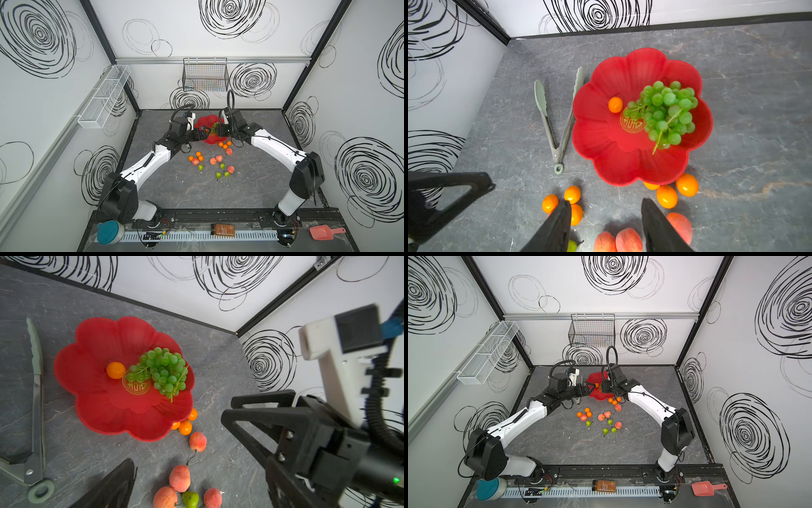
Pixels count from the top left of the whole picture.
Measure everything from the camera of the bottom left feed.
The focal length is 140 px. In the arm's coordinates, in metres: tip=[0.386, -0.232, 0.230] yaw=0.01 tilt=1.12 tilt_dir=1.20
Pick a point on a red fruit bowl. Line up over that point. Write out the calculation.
Red fruit bowl: at (96, 343)
Going straight down, the gripper lands at: (121, 470)
Offset right in the picture ≈ -0.101 m
Offset up in the picture ≈ 0.202 m
Picture right, in the arm's axes = (cos(yaw), sin(yaw)) = (cos(0.01), sin(0.01)) = (1.000, 0.010)
Picture up, in the arm's axes = (-sin(yaw), cos(yaw)) = (-0.010, 1.000)
Move = offset right × picture right + offset up × picture up = -0.101 × (1.000, 0.010) + 0.202 × (-0.010, 1.000) = (-0.103, 0.201) m
Goal = tip + move = (0.386, -0.232) + (-0.103, 0.201) = (0.283, -0.031) m
Distance to move = √((-0.103)² + 0.201²) = 0.226 m
Already lined up (within 0.02 m)? 0.226 ≥ 0.02, so no
